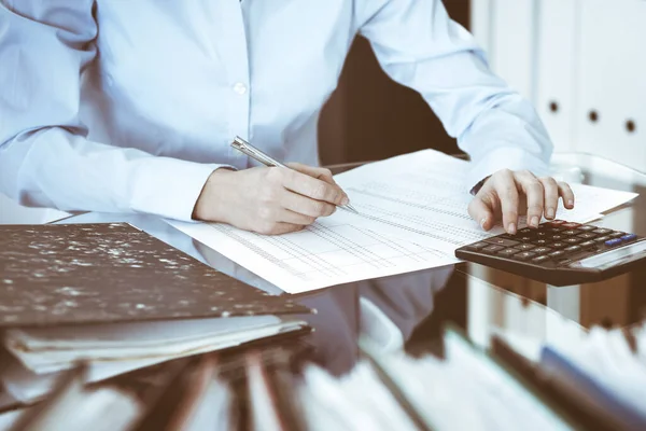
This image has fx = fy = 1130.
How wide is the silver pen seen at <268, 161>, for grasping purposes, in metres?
0.009 metres
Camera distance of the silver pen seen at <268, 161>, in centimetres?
101.8 centimetres
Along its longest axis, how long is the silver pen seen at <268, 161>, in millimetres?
128 millimetres
